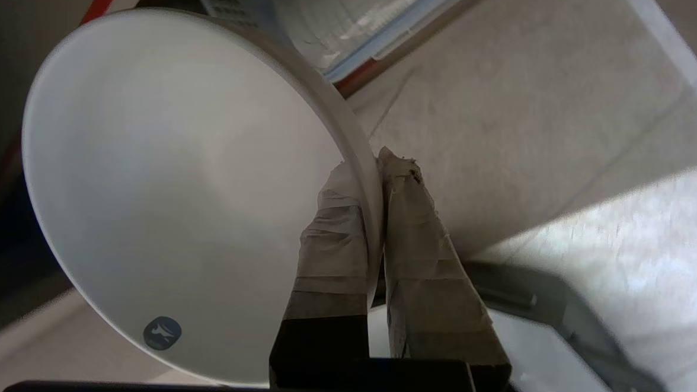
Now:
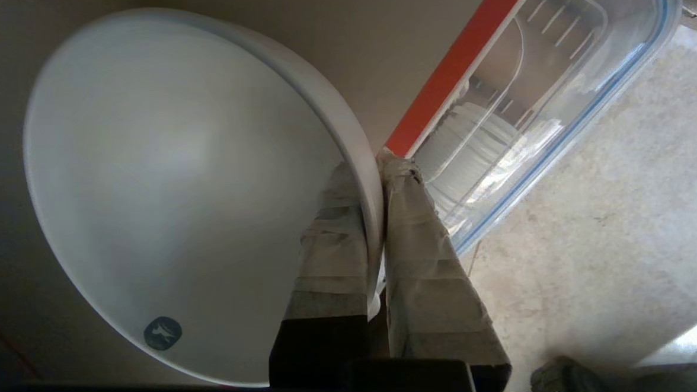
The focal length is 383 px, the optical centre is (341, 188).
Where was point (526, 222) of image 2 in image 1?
[424, 108]
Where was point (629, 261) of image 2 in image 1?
[493, 168]
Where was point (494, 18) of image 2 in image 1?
out of view
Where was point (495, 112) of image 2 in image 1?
out of view
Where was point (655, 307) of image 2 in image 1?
[498, 212]
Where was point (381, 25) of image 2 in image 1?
out of view
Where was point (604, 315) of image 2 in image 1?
[458, 211]
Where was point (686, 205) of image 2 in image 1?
[552, 129]
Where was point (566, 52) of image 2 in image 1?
out of view
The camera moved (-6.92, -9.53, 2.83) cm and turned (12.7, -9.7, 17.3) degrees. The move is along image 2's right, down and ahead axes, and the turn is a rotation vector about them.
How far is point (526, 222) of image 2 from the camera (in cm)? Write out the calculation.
Match in image 1: (424, 108)
Lens distortion: small
Corrected for the turn = (424, 108) rotated by (-12.7, 9.7, -17.3) degrees = (475, 160)
Shift in y = 160 - 222 = -62 px
Pixels from centre = 160 - 188 = -28 px
Depth = (focal length * move down - pixels from centre * move ahead) / shift = (383 * (-9.53) - (-28) * 2.83) / (-62) = (-3649.99 - (-79.24)) / (-62) = -3570.75 / (-62) = 57.6 cm
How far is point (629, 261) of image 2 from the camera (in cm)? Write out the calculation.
Match in image 1: (493, 168)
Lens distortion: small
Corrected for the turn = (493, 168) rotated by (-12.7, 9.7, -17.3) degrees = (572, 195)
Shift in y = 195 - 261 = -66 px
Pixels from centre = 195 - 188 = 7 px
Depth = (focal length * move down - pixels from centre * move ahead) / shift = (383 * (-9.53) - 7 * 2.83) / (-66) = (-3649.99 - 19.81) / (-66) = -3669.8 / (-66) = 55.6 cm
